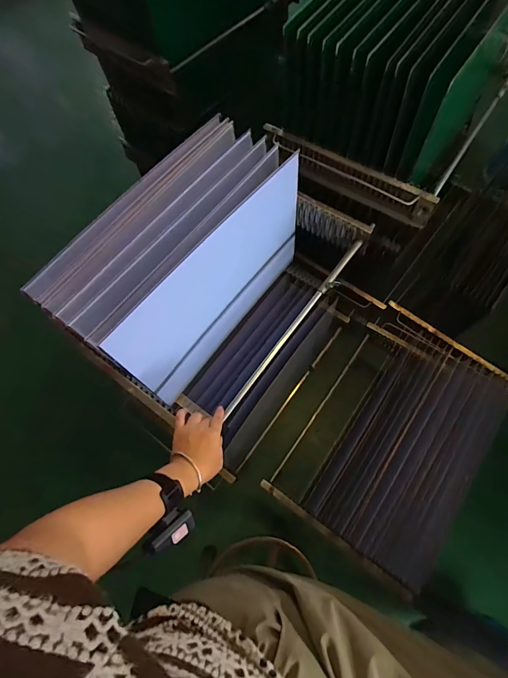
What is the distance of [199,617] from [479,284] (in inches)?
38.51

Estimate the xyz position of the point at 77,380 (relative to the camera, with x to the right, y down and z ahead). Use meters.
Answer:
(-0.441, 0.102, 0.884)

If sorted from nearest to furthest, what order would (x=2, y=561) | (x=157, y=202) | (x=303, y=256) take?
(x=2, y=561) < (x=157, y=202) < (x=303, y=256)

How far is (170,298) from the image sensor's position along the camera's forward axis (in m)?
0.63

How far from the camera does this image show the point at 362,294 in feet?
3.56

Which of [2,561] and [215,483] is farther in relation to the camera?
[215,483]

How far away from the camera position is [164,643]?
0.980ft

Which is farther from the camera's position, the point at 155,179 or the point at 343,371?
the point at 343,371

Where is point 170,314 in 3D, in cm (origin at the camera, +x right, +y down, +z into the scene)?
(-15.7, -4.5, 66.2)

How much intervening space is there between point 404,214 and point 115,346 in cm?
64.1

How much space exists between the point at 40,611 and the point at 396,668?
404 mm

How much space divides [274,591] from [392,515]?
0.41 m

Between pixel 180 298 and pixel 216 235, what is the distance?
0.13 m

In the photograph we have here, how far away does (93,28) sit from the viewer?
1135mm

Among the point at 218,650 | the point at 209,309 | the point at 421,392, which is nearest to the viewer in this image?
the point at 218,650

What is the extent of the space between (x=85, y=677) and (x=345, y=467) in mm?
710

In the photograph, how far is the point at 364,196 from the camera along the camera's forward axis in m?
0.80

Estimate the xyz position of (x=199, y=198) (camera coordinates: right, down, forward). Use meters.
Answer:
(-0.102, -0.261, 0.661)

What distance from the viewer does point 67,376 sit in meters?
0.86

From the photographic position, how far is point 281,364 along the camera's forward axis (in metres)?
0.87

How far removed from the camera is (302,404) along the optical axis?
109.3 cm

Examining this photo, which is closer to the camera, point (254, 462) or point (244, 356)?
point (244, 356)

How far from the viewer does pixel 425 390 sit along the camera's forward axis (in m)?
0.84
